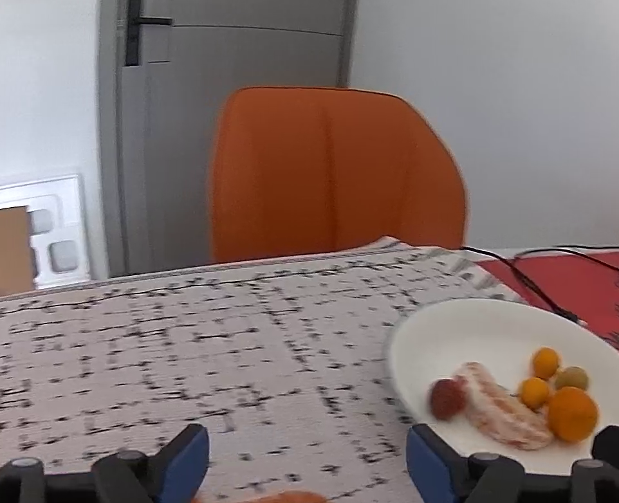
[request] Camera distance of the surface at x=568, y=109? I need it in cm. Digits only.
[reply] 89.2
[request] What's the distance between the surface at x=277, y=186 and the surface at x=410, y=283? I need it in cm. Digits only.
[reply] 31.9
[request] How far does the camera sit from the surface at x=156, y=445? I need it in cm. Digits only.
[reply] 24.9
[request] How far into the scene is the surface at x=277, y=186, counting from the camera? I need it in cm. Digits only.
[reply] 71.4
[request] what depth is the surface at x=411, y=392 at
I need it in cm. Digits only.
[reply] 28.1
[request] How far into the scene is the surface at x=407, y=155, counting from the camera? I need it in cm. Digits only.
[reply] 83.3
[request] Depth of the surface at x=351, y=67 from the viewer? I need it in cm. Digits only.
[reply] 169.6
